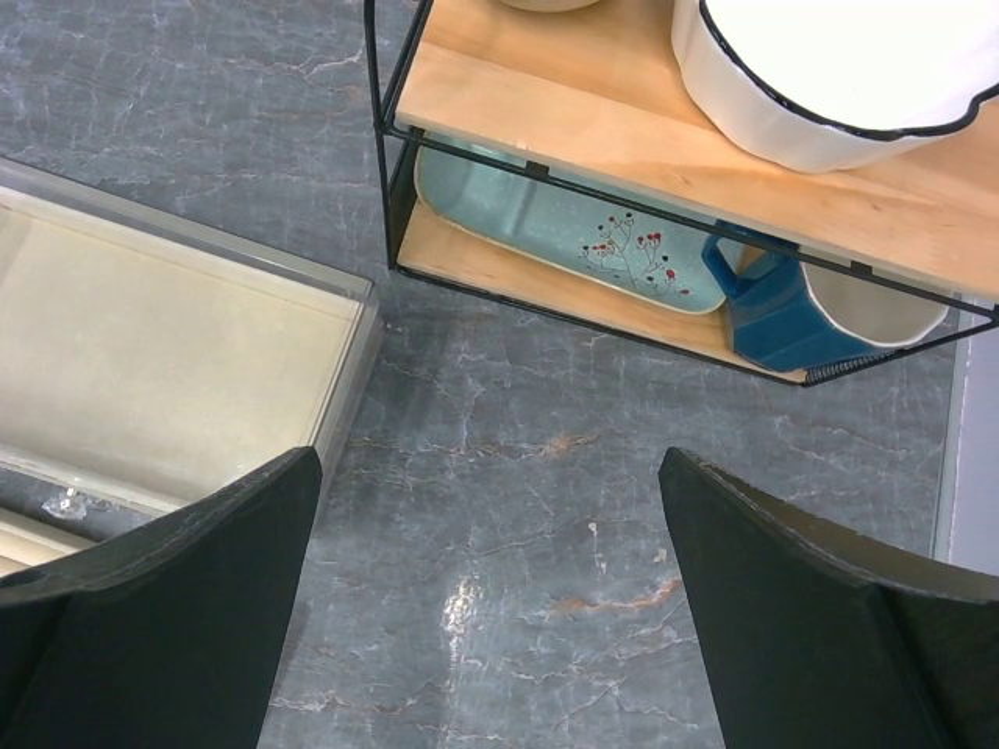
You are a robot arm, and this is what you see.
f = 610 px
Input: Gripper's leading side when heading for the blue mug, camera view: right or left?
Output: right
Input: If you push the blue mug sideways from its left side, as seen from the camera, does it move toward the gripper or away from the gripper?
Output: away from the gripper
